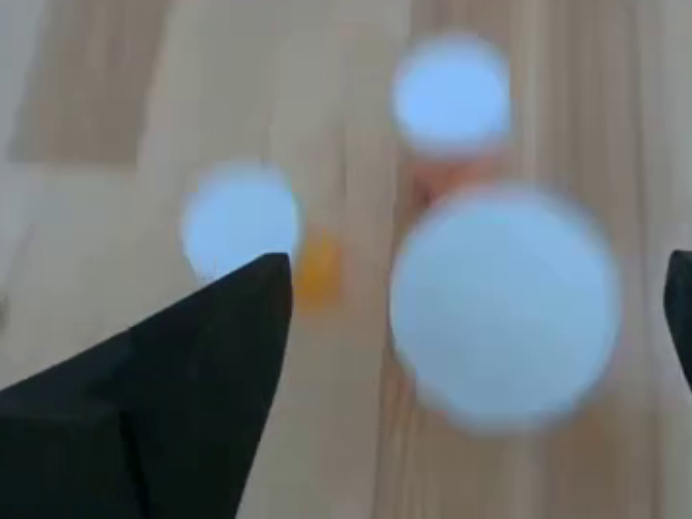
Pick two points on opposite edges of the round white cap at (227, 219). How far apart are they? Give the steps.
True size: about 2.6 cm
Edges: (181, 234), (295, 199)
Size in the image = sqrt((295 - 181)^2 + (234 - 199)^2) = 119 px
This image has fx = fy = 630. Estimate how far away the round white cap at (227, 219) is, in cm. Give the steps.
Distance = focal length * true size / size in the image = 630 * 2.6 / 119 = 13.8 cm
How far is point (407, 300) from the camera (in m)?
0.122
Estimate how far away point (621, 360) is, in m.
0.179
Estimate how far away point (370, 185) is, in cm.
19.9
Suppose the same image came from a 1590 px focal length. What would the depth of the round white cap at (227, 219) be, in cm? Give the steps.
Distance = focal length * true size / size in the image = 1590 * 2.6 / 119 = 34.7 cm
